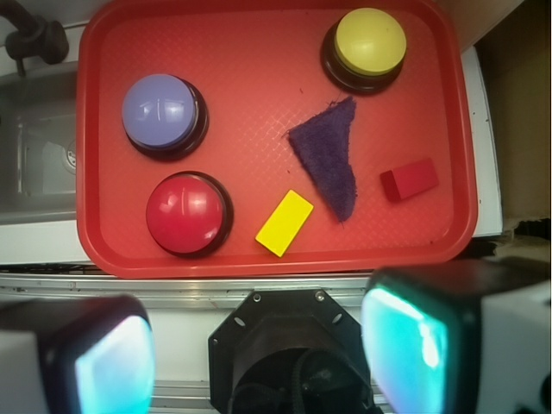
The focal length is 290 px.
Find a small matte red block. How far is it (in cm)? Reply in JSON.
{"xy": [410, 179], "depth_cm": 28.3}
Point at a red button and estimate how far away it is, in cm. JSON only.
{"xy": [185, 212], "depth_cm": 25.7}
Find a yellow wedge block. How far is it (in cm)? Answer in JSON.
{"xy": [285, 222], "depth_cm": 27.9}
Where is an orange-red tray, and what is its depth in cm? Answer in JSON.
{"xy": [259, 60], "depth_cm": 30.3}
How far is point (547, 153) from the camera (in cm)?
25.1
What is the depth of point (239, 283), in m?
0.289
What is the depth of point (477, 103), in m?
0.307
